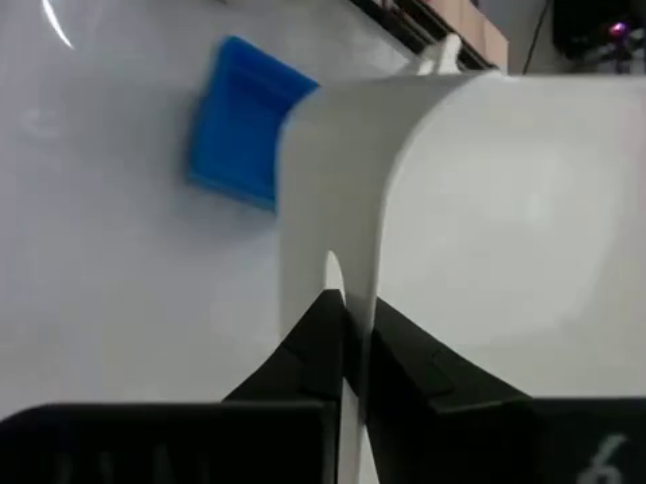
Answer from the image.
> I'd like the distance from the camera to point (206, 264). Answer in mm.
374 mm.
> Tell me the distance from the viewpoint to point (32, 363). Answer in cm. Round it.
29 cm.
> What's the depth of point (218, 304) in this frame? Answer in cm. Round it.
38 cm.
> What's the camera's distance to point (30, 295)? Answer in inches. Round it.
11 in.
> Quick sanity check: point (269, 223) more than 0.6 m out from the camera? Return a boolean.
False
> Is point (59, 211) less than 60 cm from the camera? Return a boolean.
True
